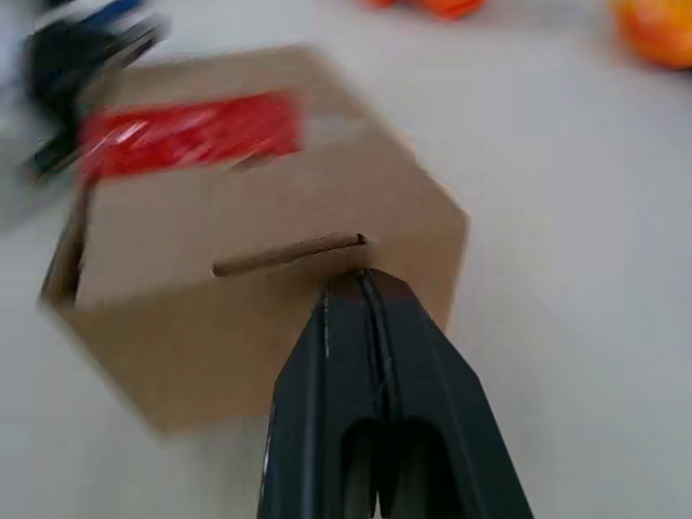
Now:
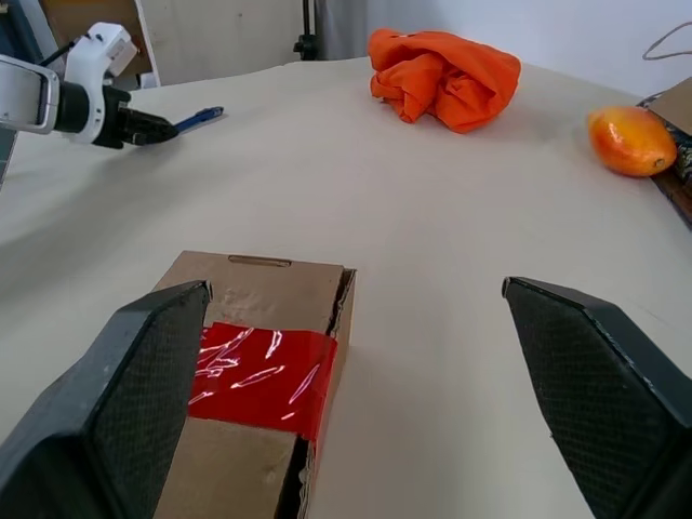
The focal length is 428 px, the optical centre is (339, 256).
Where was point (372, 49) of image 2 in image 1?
out of view
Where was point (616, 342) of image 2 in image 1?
on the gripper
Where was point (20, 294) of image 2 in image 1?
out of view
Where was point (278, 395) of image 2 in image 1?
moved
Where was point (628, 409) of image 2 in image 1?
on the gripper
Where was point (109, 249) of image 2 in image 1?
out of view
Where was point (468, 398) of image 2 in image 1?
[525, 433]
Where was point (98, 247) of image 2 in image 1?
out of view
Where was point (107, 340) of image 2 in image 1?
on the gripper
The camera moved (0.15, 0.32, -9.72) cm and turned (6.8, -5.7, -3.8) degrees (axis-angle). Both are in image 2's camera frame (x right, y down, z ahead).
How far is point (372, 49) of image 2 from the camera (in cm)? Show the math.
Same point in image 1: out of view, so can't triangulate
Depth by eye ≈ 60.1 cm
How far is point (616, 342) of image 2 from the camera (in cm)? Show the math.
Same point in image 1: it moves with the camera, so can't triangulate
Depth by eye ≈ 6.6 cm
